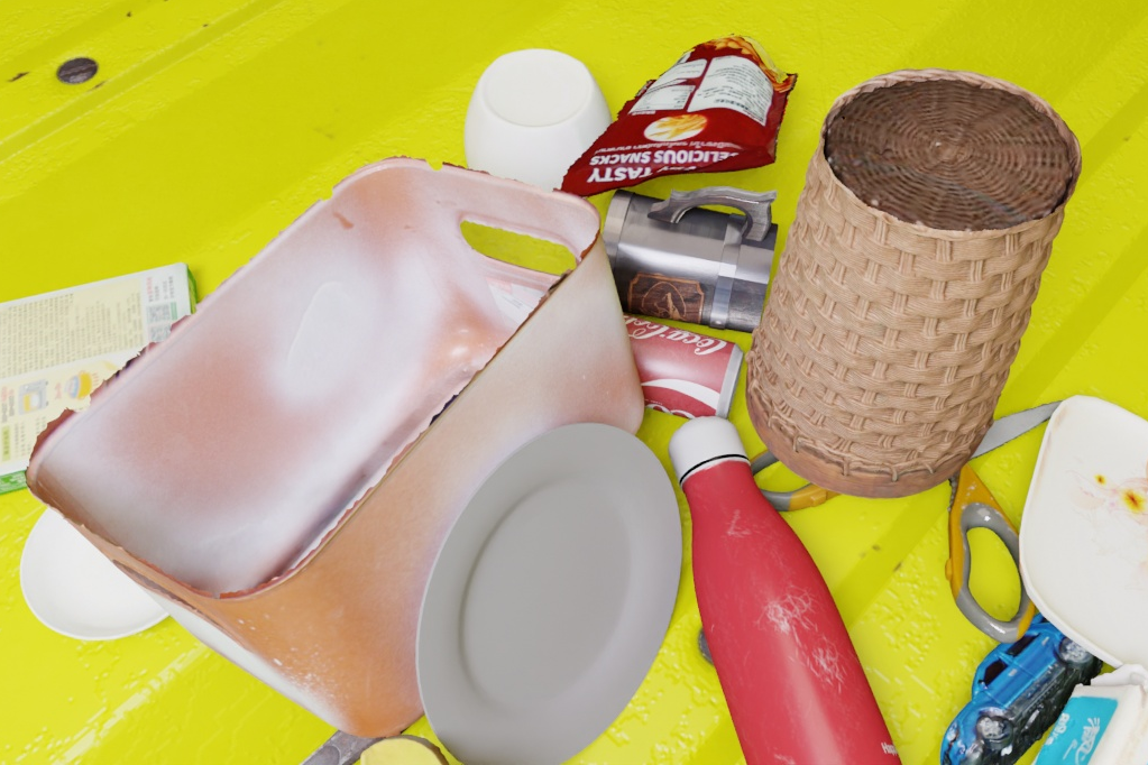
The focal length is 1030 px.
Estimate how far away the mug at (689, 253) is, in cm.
66.3
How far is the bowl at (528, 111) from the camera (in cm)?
75.0
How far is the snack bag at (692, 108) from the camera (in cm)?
70.4
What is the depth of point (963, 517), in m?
0.616
